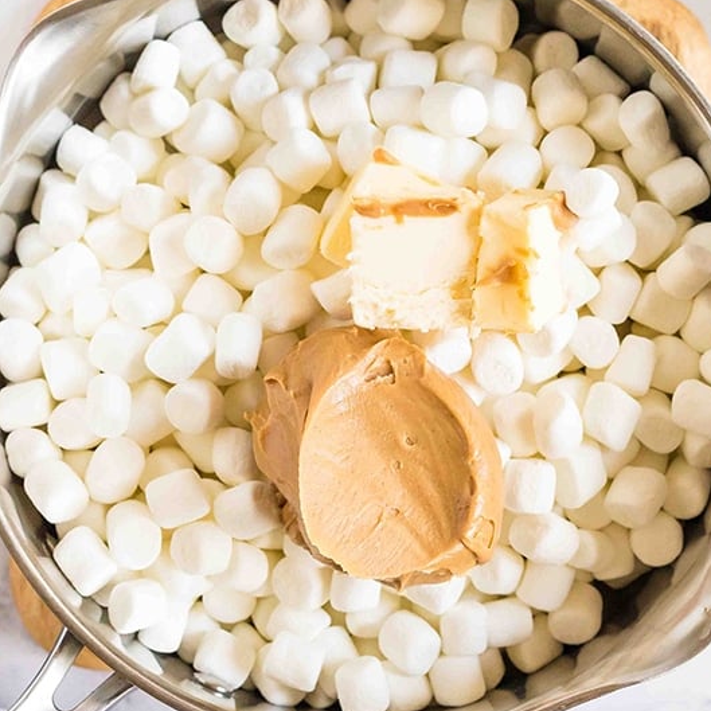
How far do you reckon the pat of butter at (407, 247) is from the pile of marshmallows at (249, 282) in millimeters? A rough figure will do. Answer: approximately 55 millimetres
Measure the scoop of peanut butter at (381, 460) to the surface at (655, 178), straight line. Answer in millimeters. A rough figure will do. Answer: approximately 98 millimetres
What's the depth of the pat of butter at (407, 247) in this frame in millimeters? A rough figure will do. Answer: approximately 461 millimetres
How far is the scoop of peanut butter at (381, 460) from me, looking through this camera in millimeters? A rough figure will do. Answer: approximately 467 millimetres
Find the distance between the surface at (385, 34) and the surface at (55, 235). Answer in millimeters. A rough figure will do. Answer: approximately 94 millimetres
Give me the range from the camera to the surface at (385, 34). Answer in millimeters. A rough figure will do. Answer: approximately 509 millimetres
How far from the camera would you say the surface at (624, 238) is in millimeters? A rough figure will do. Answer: approximately 494 millimetres
